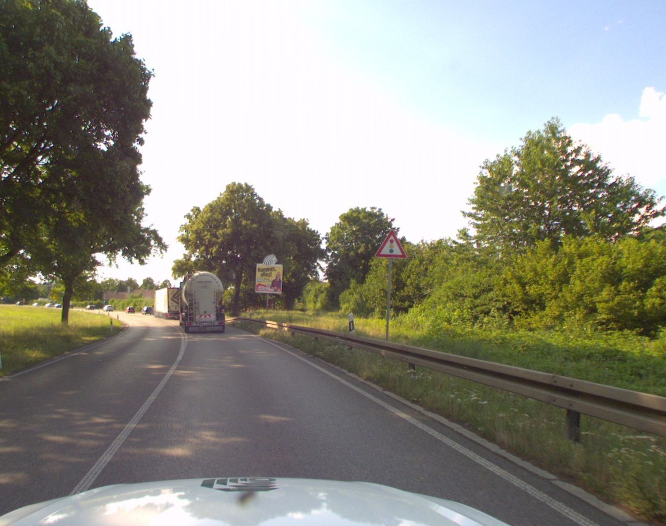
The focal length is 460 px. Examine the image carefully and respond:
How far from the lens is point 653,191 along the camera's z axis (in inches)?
840

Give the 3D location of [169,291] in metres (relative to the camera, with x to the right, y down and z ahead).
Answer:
(-19.94, 3.21, 52.47)

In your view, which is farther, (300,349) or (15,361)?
(300,349)

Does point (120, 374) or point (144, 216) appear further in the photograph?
point (144, 216)

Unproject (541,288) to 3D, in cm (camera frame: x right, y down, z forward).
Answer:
(760, 106, 1965)

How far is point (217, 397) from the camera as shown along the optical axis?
7.41 metres

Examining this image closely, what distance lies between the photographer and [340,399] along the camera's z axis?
7.54 meters

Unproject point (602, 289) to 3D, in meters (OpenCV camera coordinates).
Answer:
(8.69, 1.00, 17.75)

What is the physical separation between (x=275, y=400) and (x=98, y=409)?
2808 millimetres

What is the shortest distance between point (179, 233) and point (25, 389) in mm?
44034

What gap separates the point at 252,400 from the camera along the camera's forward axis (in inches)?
283

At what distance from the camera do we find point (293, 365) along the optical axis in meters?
11.7

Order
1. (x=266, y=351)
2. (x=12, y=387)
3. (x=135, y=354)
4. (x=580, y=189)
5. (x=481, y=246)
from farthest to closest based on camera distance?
(x=481, y=246), (x=580, y=189), (x=266, y=351), (x=135, y=354), (x=12, y=387)

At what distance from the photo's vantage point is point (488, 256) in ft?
89.9

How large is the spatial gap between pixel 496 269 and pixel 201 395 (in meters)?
18.0

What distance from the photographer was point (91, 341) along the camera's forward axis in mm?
21072

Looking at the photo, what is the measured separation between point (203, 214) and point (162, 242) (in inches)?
297

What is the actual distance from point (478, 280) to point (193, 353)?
13504 mm

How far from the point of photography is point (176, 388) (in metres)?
8.11

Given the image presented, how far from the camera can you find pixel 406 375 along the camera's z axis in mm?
8523

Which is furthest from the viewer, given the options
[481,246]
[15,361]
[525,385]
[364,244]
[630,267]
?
[364,244]

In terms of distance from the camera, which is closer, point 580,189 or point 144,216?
point 580,189

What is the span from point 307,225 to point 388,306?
43.2m
